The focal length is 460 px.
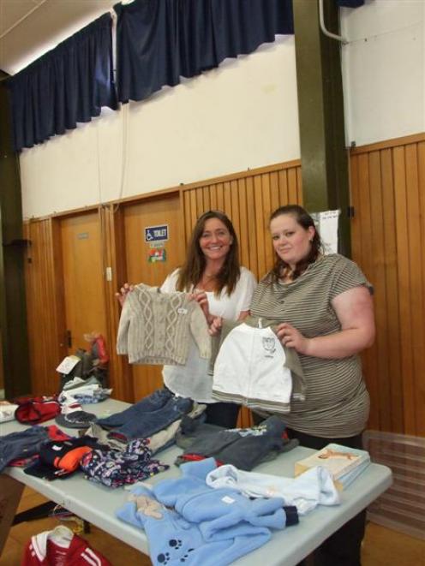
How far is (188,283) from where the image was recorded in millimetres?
2287

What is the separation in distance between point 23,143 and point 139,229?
7.29 ft

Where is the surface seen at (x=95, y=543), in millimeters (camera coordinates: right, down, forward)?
(-661, 1471, 2607)

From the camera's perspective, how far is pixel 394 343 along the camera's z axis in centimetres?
276

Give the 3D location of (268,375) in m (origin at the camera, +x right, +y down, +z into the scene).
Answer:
(0.23, 0.38, 1.89)

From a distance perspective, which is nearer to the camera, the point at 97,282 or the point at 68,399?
the point at 68,399

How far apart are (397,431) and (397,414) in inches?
4.1

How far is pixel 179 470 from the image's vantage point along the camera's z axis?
64.4 inches

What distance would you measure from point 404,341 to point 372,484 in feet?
4.77

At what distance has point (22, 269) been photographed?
5.80 metres

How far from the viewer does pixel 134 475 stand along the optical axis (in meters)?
1.56

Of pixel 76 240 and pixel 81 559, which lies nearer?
pixel 81 559

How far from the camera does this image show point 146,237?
4.34 m

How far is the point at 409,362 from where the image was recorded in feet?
8.92

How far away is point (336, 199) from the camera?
2.80m

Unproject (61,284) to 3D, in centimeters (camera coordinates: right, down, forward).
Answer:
(-177, 2, 540)

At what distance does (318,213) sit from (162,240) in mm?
1804

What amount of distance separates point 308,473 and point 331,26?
2.60 m

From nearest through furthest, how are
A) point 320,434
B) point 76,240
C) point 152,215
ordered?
1. point 320,434
2. point 152,215
3. point 76,240

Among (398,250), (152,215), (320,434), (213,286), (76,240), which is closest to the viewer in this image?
(320,434)

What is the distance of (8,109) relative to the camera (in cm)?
568

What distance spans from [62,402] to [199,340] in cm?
96
